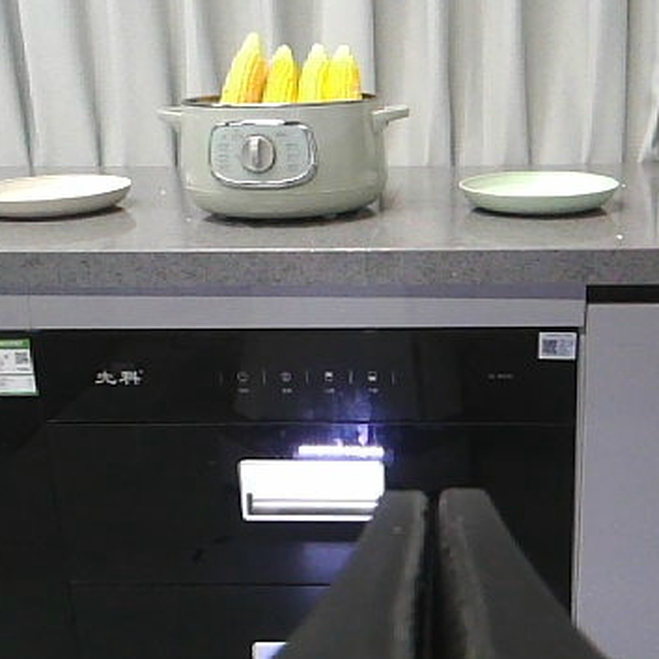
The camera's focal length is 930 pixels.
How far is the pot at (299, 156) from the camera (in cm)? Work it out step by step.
True size: about 23.8 cm
Opposite edges: (180, 156), (383, 156)
Size in the image = 383 - 180 = 203 px
Distance from the camera = focal length * true size / size in the image = 930 * 23.8 / 203 = 109.0 cm
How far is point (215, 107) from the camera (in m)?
1.036
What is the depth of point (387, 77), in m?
1.527
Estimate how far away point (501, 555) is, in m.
0.099
